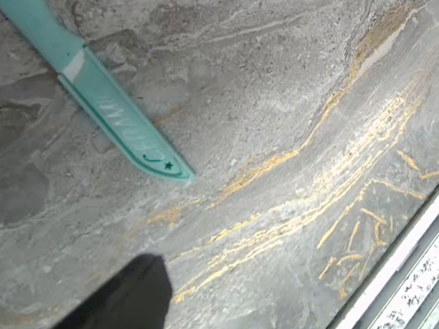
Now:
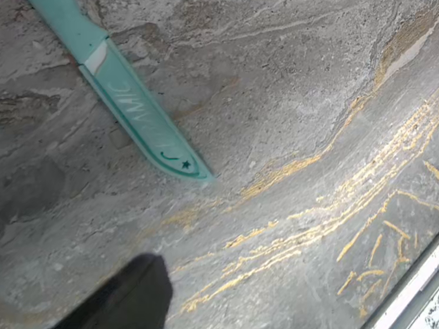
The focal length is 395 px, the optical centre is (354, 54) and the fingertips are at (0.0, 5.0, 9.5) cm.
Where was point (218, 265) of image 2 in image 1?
[204, 258]
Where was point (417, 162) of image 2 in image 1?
[392, 152]
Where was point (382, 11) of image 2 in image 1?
[356, 9]
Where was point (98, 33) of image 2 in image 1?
[75, 42]
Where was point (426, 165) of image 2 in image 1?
[400, 154]
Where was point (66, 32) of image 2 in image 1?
[43, 42]
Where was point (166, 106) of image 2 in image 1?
[147, 110]
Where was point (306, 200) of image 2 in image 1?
[287, 193]
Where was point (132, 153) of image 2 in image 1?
[114, 157]
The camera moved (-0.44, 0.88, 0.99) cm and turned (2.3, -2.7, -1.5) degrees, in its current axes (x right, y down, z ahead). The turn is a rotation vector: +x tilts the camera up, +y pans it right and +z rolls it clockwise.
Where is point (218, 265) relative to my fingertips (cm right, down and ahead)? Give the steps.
Match in image 1: (204, 258)
Lens distortion: small
Without the rotation = (204, 258) rotated by (-2.3, 2.7, 1.5) degrees = (216, 271)
Shift in y = 271 − 265 = 6 px, too small to triangulate
Depth by eye ≈ 21.1 cm
Right of the camera ≈ -7.3 cm
Down from the camera ≈ 10.6 cm
From the fingertips = (right, down, depth) − fingertips = (-7.3, 10.6, 21.1) − (0.0, 5.0, 9.5) = (-7.3, 5.6, 11.6) cm
Between the fingers? no
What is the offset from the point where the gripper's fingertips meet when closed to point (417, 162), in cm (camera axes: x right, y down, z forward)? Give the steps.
Match in image 1: (392, 152)
Lens distortion: small
Without the rotation = (392, 152) rotated by (-2.3, 2.7, 1.5) degrees = (409, 171)
Shift in y = 171 − 162 = 9 px, too small to triangulate
Depth by eye ≈ 25.2 cm
Right of the camera ≈ 4.0 cm
Down from the camera ≈ 6.5 cm
From the fingertips = (right, down, depth) − fingertips = (4.0, 6.5, 25.2) − (0.0, 5.0, 9.5) = (4.0, 1.5, 15.7) cm
Between the fingers? no
